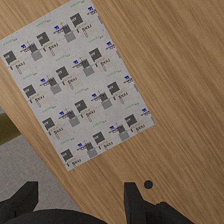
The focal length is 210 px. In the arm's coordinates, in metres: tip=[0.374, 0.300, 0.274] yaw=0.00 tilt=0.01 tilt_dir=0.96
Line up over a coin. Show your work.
Coin: pixel (148, 184)
Where the gripper would land: (95, 127)
Gap right in the image ≈ 0.114 m
Gap up in the image ≈ -0.121 m
Image right, in the arm's axes = (cos(yaw), sin(yaw)) = (cos(0.00), sin(0.00)) = (1.000, 0.000)
Image up, in the arm's axes = (-sin(yaw), cos(yaw)) = (0.000, 1.000)
Move = gap right * image right + gap up * image up = 0.114 * (1.000, 0.000) + (-0.121) * (0.000, 1.000) = (0.114, -0.121) m
Target = tip + move = (0.374, 0.300) + (0.114, -0.121) = (0.488, 0.179) m
Length of the move = sqrt(0.114^2 + (-0.121)^2) = 0.166 m
Lined up before moving (within 0.02 m)? 0.166 >= 0.02, so no
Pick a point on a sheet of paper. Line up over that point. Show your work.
Sheet of paper: pixel (75, 82)
Where the gripper would land: (95, 127)
Gap right in the image ≈ -0.041 m
Gap up in the image ≈ 0.093 m
Image right, in the arm's axes = (cos(yaw), sin(yaw)) = (cos(0.00), sin(0.00)) = (1.000, 0.000)
Image up, in the arm's axes = (-sin(yaw), cos(yaw)) = (0.000, 1.000)
Move = gap right * image right + gap up * image up = -0.041 * (1.000, 0.000) + 0.093 * (0.000, 1.000) = (-0.041, 0.093) m
Target = tip + move = (0.374, 0.300) + (-0.041, 0.093) = (0.333, 0.393) m
Length of the move = sqrt((-0.041)^2 + 0.093^2) = 0.102 m
Lined up before moving (within 0.02 m)? 0.102 >= 0.02, so no
